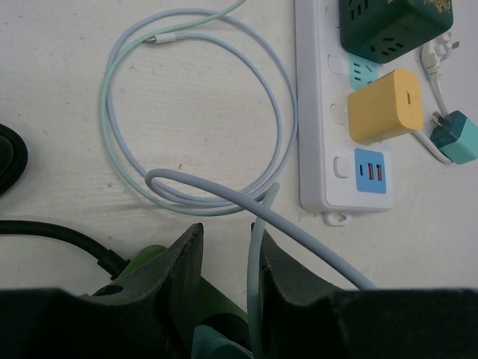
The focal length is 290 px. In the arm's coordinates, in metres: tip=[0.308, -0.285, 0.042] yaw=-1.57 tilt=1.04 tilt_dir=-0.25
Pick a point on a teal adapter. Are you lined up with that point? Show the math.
Teal adapter: pixel (455, 138)
Going straight down, the gripper lands at: (202, 228)
Offset right in the image: about 0.270 m
Offset up in the image: about 0.092 m
Image right, in the arm's axes = (cos(yaw), sin(yaw)) = (cos(-1.57), sin(-1.57)) = (0.001, -1.000)
Image up, in the arm's axes = (-sin(yaw), cos(yaw)) = (1.000, 0.001)
Move = offset right * image right + offset up * image up = 0.270 * (0.001, -1.000) + 0.092 * (1.000, 0.001) = (0.092, -0.270) m
New position = tip + move = (0.308, -0.285) + (0.092, -0.270) = (0.400, -0.555) m
Distance to move = sqrt(0.092^2 + (-0.270)^2) = 0.285 m
Lined up (within 0.02 m)? 0.285 >= 0.02, so no
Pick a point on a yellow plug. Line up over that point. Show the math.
Yellow plug: pixel (385, 110)
Going straight down, the gripper lands at: (202, 228)
Offset right in the image: about 0.110 m
Offset up in the image: about 0.079 m
Image right, in the arm's axes = (cos(yaw), sin(yaw)) = (cos(-1.57), sin(-1.57)) = (0.001, -1.000)
Image up, in the arm's axes = (-sin(yaw), cos(yaw)) = (1.000, 0.001)
Move = offset right * image right + offset up * image up = 0.110 * (0.001, -1.000) + 0.079 * (1.000, 0.001) = (0.079, -0.110) m
New position = tip + move = (0.308, -0.285) + (0.079, -0.110) = (0.387, -0.395) m
Distance to move = sqrt(0.079^2 + (-0.110)^2) = 0.135 m
Lined up to begin with (within 0.02 m)? 0.135 >= 0.02, so no
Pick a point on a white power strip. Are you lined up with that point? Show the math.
White power strip: pixel (340, 186)
Going straight down, the gripper lands at: (202, 228)
Offset right in the image: about 0.096 m
Offset up in the image: about 0.030 m
Image right, in the arm's axes = (cos(yaw), sin(yaw)) = (cos(-1.57), sin(-1.57)) = (0.001, -1.000)
Image up, in the arm's axes = (-sin(yaw), cos(yaw)) = (1.000, 0.001)
Move = offset right * image right + offset up * image up = 0.096 * (0.001, -1.000) + 0.030 * (1.000, 0.001) = (0.030, -0.096) m
New position = tip + move = (0.308, -0.285) + (0.030, -0.096) = (0.338, -0.381) m
Distance to move = sqrt(0.030^2 + (-0.096)^2) = 0.101 m
Lined up (within 0.02 m)? 0.101 >= 0.02, so no
